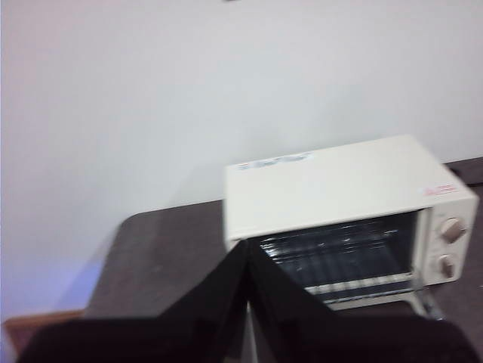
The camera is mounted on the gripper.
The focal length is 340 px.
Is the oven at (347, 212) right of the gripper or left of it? right
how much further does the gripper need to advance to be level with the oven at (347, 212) 34.2 centimeters
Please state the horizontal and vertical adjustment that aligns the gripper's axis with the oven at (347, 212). right: 14.3 centimeters, down: 14.3 centimeters
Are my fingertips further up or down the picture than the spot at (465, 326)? up
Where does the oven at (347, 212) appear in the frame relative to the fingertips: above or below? above
